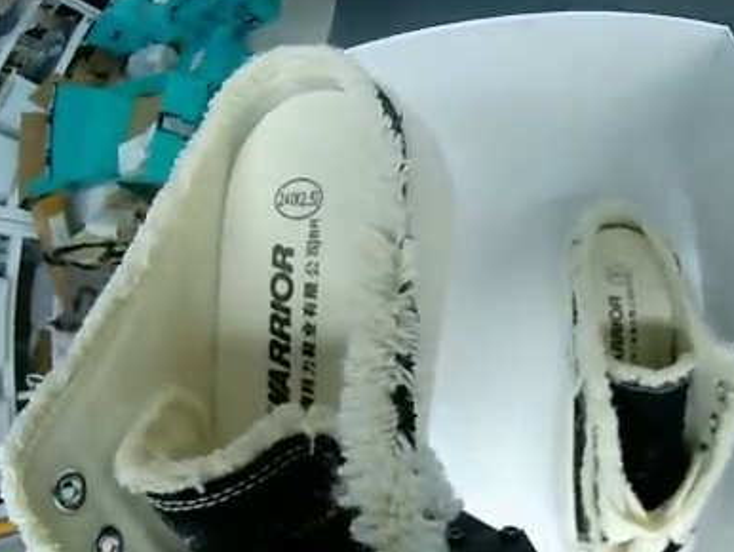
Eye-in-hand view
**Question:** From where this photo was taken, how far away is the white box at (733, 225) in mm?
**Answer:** Around 202mm

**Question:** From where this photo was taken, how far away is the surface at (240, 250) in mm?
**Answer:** Around 114mm

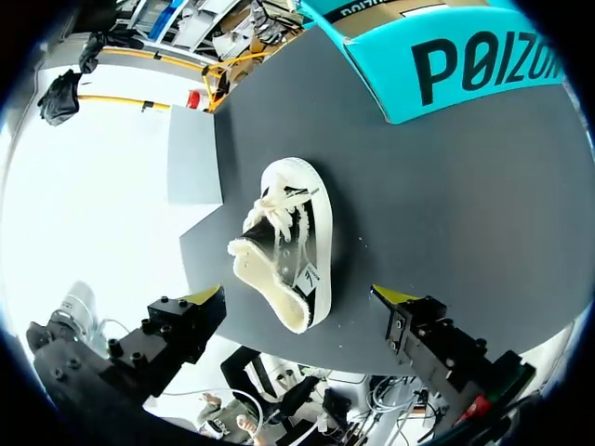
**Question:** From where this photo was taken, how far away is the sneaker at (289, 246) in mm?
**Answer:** Around 229mm

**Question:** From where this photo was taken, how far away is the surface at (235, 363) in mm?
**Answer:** Around 1189mm

